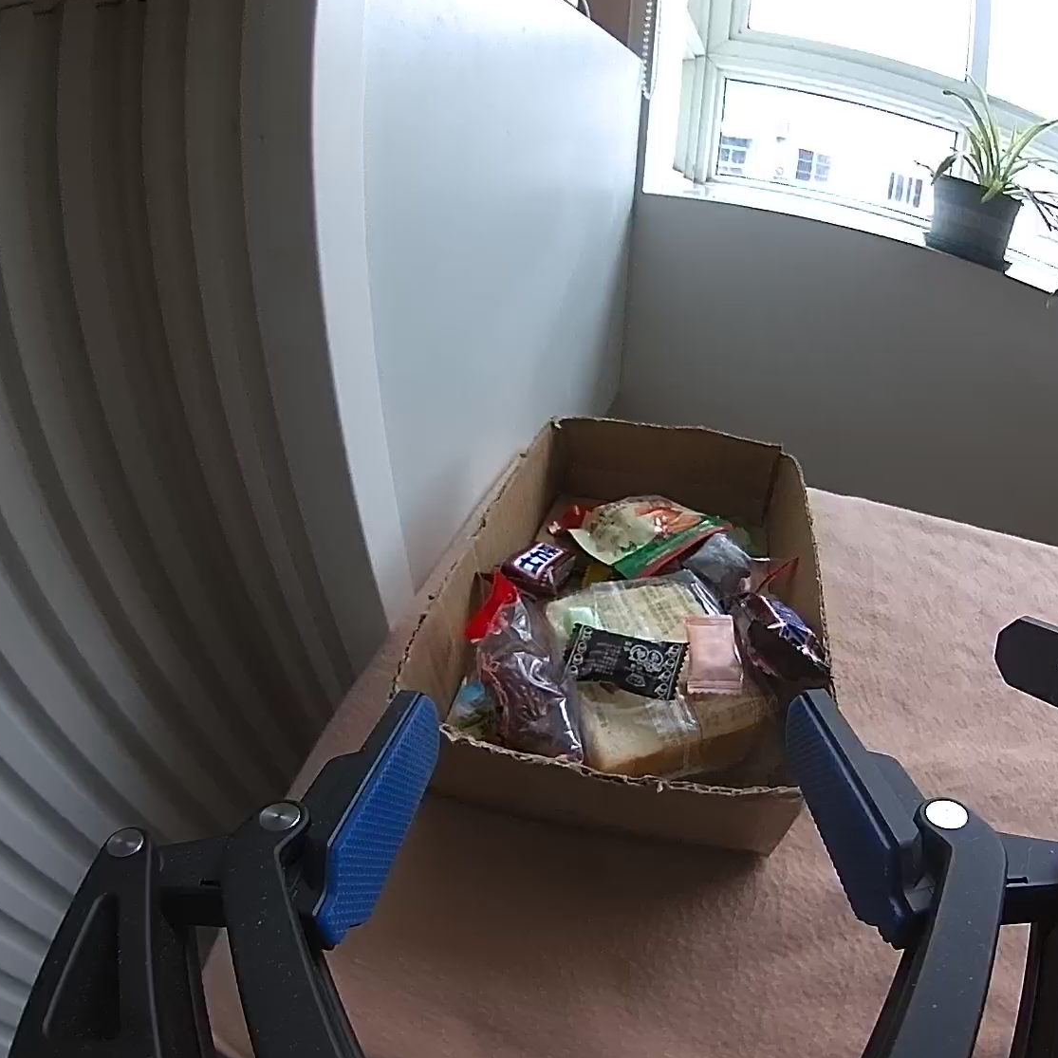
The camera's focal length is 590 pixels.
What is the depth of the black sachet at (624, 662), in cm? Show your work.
Actual span ~ 5.0 cm
Opposite edges: (565, 652), (681, 672)
Span in the image = sqrt((681 - 565)**2 + (672 - 652)**2) = 118 px
Distance from the camera = focal length * actual span / span in the image = 590 * 5.0 / 118 = 25.0 cm
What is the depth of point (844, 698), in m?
0.289
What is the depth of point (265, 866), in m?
0.060
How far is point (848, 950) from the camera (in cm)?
18.0
